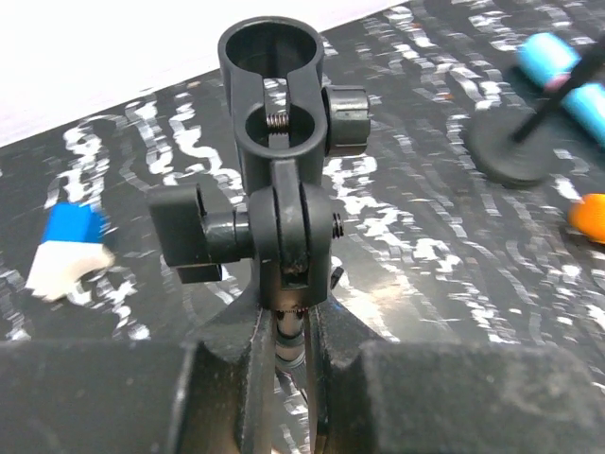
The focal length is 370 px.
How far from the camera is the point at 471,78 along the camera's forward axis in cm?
48.1

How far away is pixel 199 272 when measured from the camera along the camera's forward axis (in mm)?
93

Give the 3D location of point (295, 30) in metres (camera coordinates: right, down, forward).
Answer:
(0.000, -0.054, 0.099)

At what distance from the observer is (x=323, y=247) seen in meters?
0.073

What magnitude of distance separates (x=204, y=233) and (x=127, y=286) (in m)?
0.293

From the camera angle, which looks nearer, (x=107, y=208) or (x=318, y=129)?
(x=318, y=129)

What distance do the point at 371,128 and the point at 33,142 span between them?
1.231 feet

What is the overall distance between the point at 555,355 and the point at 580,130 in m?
0.556

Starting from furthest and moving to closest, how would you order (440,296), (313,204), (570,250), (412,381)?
(570,250) > (440,296) > (313,204) > (412,381)

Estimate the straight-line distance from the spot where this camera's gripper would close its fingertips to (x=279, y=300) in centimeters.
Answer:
5.9

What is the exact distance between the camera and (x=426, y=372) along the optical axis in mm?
32

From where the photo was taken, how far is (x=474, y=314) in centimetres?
35.0

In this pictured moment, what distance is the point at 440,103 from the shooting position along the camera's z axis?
0.458 metres

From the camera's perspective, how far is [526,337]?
1.128ft

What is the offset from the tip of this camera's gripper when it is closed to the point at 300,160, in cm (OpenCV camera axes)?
(0.3, -3.2, -7.3)

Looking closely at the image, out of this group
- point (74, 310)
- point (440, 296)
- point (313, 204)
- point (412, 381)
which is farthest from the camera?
point (440, 296)

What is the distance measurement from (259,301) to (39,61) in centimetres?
38.1

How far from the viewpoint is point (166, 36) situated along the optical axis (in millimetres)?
394

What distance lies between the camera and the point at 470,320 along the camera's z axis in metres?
0.347

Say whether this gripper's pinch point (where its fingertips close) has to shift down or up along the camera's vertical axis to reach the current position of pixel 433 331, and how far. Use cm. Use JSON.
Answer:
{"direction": "down", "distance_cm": 7.5}

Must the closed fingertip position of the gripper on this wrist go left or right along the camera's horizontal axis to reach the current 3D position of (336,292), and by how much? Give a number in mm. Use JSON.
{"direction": "right", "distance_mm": 40}

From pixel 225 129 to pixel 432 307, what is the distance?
289mm

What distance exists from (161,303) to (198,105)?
9.15 inches

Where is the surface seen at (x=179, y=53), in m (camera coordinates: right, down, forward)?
(-0.132, -0.200, 0.417)

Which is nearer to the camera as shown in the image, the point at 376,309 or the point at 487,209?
the point at 376,309

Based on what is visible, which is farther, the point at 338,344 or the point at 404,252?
the point at 404,252

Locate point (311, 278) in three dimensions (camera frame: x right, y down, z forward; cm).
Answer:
(0.4, 1.1, 8.3)
